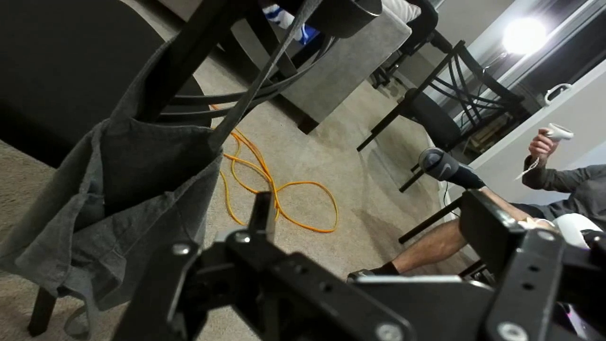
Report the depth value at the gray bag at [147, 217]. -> 18.2 inches
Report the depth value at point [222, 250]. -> 4.4 inches
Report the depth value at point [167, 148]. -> 17.5 inches
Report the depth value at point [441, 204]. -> 100.4 inches
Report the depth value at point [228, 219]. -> 50.2 inches
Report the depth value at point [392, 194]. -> 86.2 inches
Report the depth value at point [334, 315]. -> 2.9 inches
